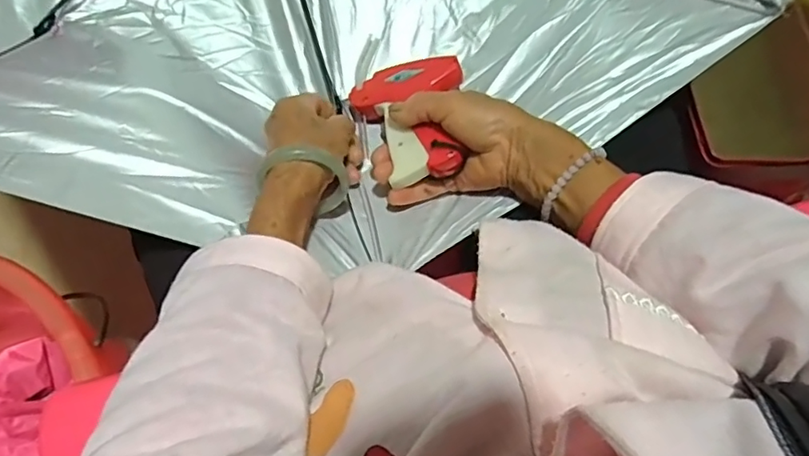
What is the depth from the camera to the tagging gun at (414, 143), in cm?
46.0
